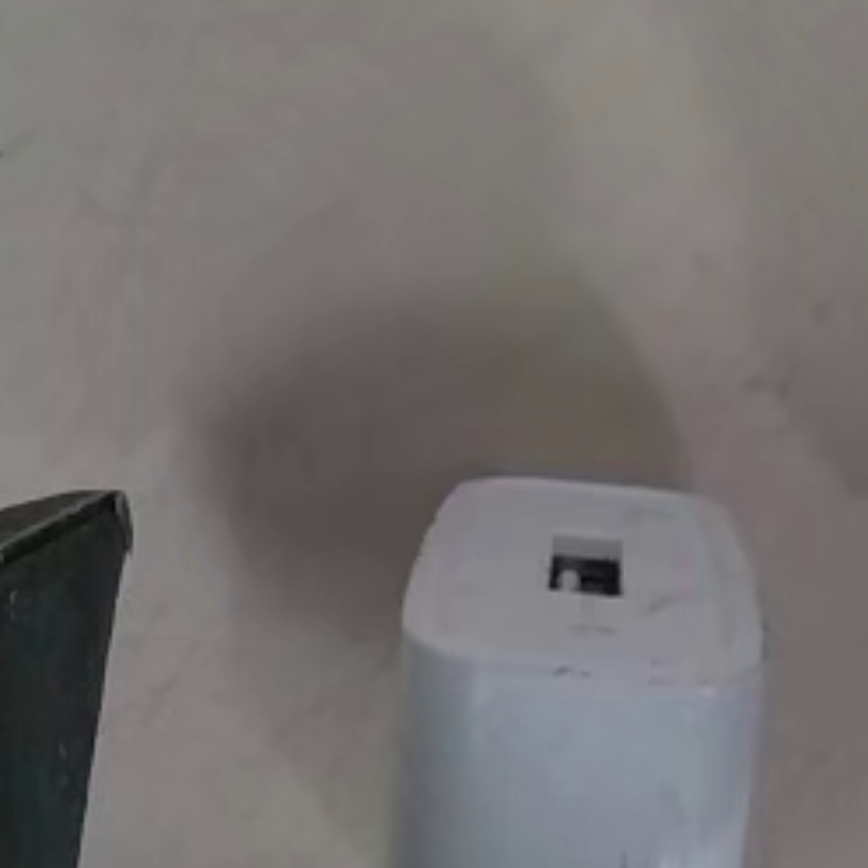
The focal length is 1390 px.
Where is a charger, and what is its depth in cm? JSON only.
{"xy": [572, 824], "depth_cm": 8.5}
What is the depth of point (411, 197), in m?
0.110
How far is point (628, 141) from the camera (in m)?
0.107
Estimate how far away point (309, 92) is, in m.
0.108
